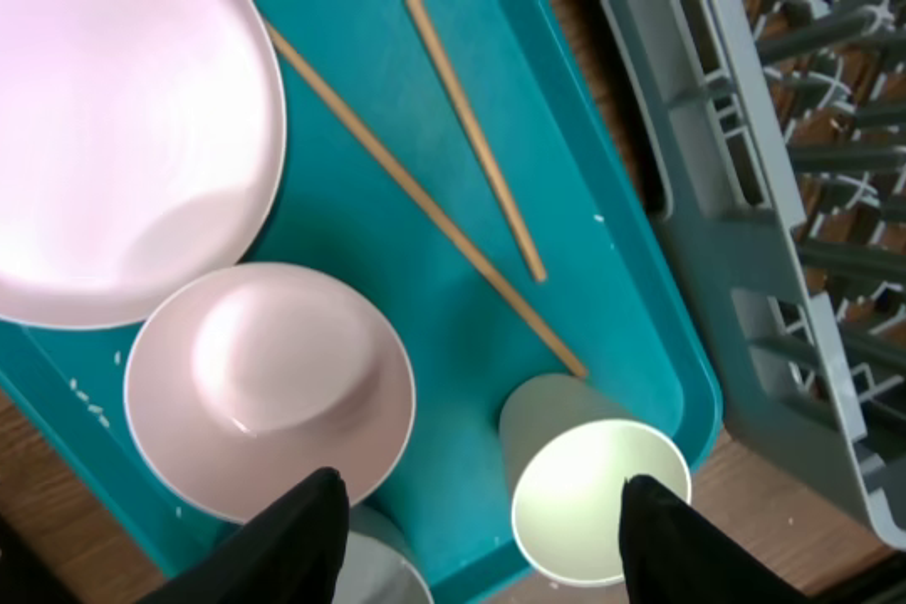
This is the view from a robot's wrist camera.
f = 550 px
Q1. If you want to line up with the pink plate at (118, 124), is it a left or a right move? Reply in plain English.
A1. The pink plate at (118, 124) lies to the gripper's left.

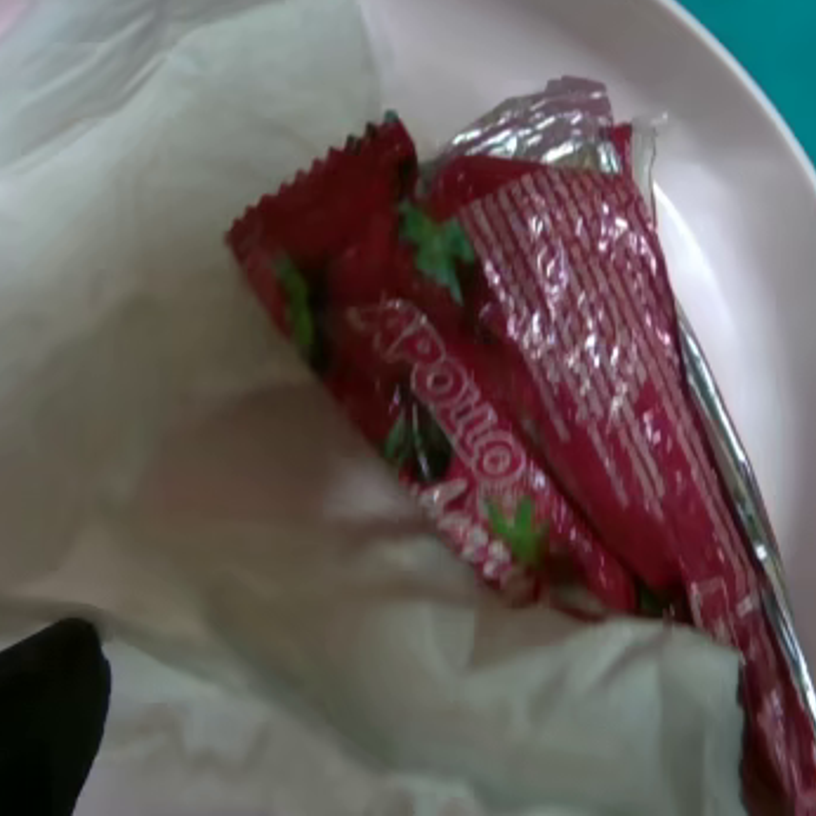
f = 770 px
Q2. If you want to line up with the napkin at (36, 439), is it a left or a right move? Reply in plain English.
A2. The napkin at (36, 439) lies to the gripper's left.

